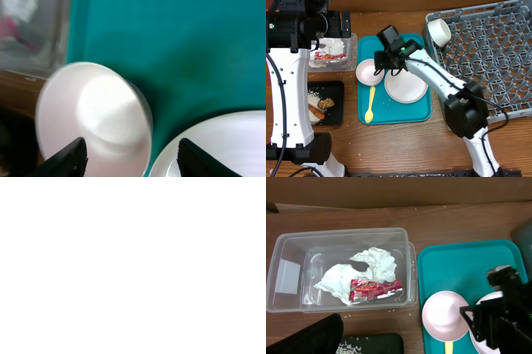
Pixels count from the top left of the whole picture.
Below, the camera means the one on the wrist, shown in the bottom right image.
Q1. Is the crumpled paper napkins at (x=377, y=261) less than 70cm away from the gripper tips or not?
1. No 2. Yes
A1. 2.

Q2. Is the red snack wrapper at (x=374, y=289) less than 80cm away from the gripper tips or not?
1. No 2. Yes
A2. 2.

